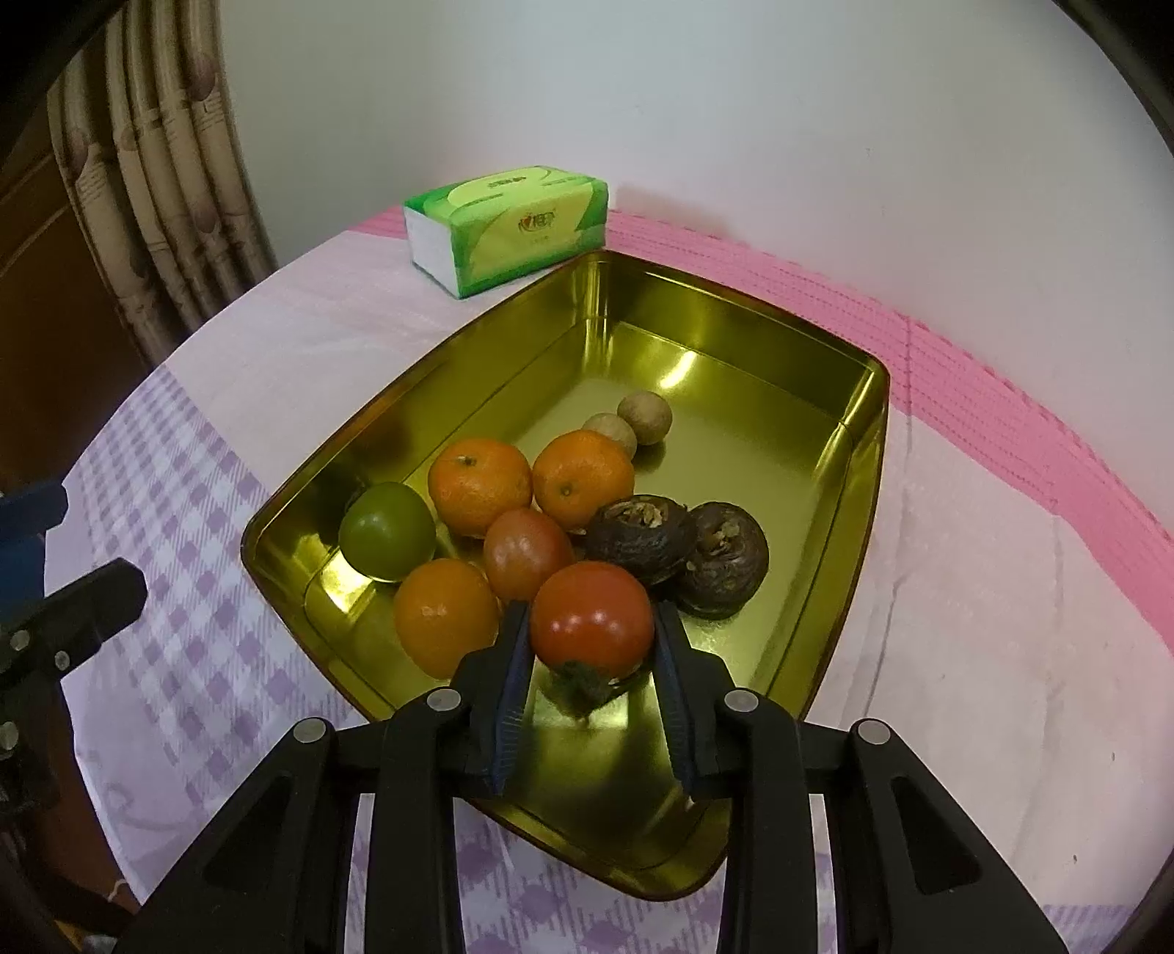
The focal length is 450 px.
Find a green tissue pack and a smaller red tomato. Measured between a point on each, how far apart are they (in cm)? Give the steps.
Green tissue pack: pixel (491, 230), depth ≈ 25.8 cm
Smaller red tomato: pixel (527, 544), depth ≈ 14.7 cm
Gap in the image plane ≈ 19.8 cm
Depth gap = 25.8 - 14.7 = 11.1 cm
Straight-line distance = √(gap in the image plane² + depth gap²) = √(19.8² + 11.1²) = 22.7 cm
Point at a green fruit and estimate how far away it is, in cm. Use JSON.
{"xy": [389, 528], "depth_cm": 14.9}
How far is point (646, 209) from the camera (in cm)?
38.0
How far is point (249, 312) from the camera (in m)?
0.30
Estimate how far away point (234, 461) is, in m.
0.20
